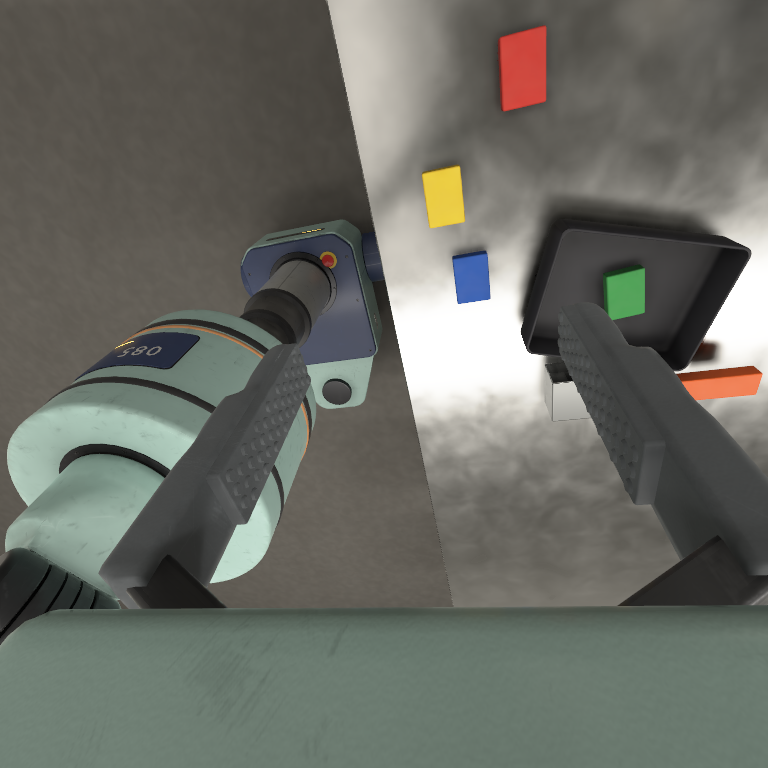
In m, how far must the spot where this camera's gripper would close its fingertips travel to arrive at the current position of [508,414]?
0.482

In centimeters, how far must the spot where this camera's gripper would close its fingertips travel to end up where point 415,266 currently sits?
37.1

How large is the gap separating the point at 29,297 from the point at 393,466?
1.602 m

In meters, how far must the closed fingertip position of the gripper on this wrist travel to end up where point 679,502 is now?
0.080

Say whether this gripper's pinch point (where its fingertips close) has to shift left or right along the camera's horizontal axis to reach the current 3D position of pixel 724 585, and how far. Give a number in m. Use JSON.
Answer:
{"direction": "right", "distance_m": 0.030}

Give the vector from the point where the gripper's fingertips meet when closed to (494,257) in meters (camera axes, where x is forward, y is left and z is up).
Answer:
(0.334, -0.110, 0.129)

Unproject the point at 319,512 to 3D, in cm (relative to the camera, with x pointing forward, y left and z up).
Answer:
(215.3, 33.1, -65.9)

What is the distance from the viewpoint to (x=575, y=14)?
35.1 cm

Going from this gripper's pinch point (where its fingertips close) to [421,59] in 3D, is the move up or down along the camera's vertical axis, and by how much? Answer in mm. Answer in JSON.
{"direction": "up", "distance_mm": 280}

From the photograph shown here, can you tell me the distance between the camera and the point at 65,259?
1.508 metres

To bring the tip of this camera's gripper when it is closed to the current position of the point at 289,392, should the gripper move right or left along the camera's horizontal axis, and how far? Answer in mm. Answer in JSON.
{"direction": "left", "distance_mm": 41}

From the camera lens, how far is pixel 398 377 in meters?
1.645

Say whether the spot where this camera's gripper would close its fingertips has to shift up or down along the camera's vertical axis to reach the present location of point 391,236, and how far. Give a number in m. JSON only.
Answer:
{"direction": "up", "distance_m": 0.152}

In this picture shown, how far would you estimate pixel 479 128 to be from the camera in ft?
1.319

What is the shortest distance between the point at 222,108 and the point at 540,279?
118.3 centimetres

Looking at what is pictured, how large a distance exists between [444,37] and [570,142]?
0.148m

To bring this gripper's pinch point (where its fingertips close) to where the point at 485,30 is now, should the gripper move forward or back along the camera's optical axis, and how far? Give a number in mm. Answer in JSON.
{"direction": "forward", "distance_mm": 228}

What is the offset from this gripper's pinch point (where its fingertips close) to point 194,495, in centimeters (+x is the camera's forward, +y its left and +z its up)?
(-4.9, 5.1, -3.4)

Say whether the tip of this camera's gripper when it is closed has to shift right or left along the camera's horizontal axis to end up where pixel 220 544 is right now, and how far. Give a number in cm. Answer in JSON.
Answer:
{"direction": "left", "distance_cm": 4.8}

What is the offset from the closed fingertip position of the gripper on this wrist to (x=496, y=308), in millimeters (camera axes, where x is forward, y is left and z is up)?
(367, -121, 78)
